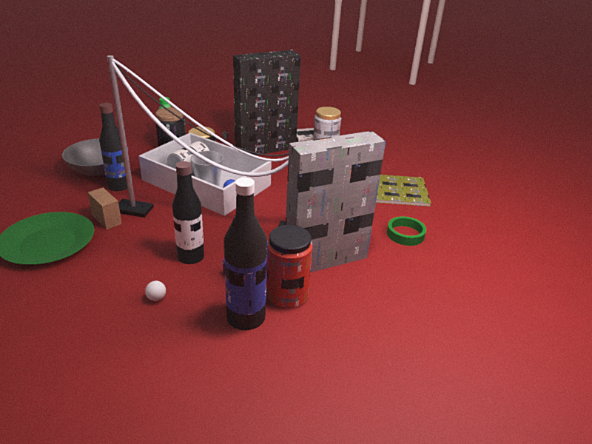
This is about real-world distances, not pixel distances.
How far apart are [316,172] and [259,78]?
0.588 m

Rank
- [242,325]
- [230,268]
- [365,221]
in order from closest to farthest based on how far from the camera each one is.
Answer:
[230,268] → [242,325] → [365,221]

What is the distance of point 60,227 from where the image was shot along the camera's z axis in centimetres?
120.4

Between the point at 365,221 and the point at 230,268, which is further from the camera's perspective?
the point at 365,221

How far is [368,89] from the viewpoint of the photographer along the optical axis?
7.081ft

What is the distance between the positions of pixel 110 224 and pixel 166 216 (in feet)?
0.443

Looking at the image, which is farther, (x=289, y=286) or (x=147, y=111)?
(x=147, y=111)

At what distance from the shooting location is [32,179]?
1393 millimetres

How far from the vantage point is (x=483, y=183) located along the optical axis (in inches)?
59.15

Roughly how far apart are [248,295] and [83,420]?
32.6 cm

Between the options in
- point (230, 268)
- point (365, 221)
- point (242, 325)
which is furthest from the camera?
point (365, 221)

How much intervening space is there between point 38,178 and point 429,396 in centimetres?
115.8

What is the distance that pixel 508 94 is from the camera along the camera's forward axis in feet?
7.187

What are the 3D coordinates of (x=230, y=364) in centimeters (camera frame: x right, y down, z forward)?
(-11.5, 25.1, 89.3)

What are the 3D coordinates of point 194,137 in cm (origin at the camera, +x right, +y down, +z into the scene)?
(-30.3, -25.2, 150.9)

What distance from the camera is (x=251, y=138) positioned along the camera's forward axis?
60.65 inches

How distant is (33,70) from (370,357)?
196.3 cm

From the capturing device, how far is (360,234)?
1117mm

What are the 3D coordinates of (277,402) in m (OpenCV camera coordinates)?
(-0.031, 0.296, 0.833)

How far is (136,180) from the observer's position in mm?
1417

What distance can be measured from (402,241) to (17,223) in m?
0.908

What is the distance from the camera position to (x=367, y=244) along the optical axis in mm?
1145

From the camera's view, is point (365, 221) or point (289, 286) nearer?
point (289, 286)
